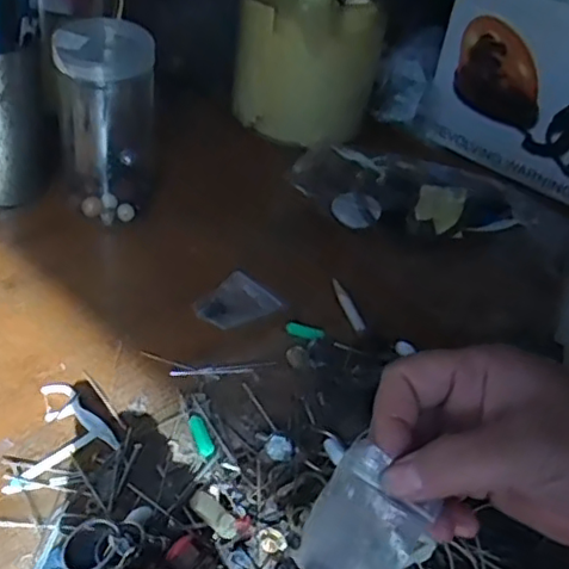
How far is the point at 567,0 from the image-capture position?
20.92 inches

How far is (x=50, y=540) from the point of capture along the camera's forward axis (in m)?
0.314

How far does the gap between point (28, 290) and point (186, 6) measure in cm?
34.8

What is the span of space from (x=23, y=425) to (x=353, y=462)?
195 mm

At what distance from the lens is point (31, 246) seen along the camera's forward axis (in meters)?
0.477

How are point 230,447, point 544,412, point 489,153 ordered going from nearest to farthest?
point 544,412
point 230,447
point 489,153

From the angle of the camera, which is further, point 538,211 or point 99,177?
point 538,211

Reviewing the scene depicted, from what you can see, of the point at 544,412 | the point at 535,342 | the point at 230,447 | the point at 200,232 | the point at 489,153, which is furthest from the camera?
the point at 489,153

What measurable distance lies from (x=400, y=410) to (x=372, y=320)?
0.190 m

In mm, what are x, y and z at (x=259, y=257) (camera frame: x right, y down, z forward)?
(-18, -19, 501)

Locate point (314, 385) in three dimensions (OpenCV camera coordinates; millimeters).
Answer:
(17, 59, 409)

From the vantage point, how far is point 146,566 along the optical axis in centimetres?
29.8

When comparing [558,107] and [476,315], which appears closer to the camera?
[476,315]

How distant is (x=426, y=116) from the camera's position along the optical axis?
2.114ft

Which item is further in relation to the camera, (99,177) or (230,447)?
(99,177)

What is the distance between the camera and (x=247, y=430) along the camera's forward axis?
1.245 feet

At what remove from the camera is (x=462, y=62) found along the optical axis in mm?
612

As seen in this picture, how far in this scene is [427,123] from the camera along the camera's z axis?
0.647m

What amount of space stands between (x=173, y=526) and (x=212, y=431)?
0.208 ft

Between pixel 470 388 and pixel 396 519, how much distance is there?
0.057 m

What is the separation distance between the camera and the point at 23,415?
1.214 feet

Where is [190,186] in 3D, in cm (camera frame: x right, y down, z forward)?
(-7.5, -7.7, 56.4)

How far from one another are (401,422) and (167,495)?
0.434ft
